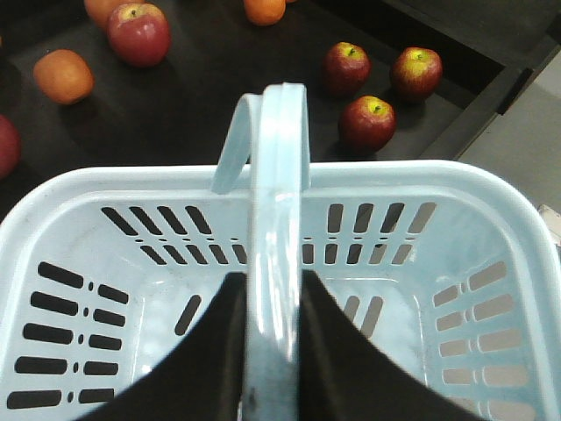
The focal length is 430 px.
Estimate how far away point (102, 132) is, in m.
0.627
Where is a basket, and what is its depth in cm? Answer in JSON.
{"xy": [435, 256], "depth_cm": 27.6}
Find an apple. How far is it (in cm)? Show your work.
Position in the image: (138, 35)
Opposite edges: (108, 35), (170, 35)
Apparent size = 170 - 108 = 62 px
Real size ~ 9.0 cm
Distance = focal length * real size / apparent size = 430 * 9.0 / 62 = 62.4 cm
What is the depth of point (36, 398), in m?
0.244
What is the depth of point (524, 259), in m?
0.204
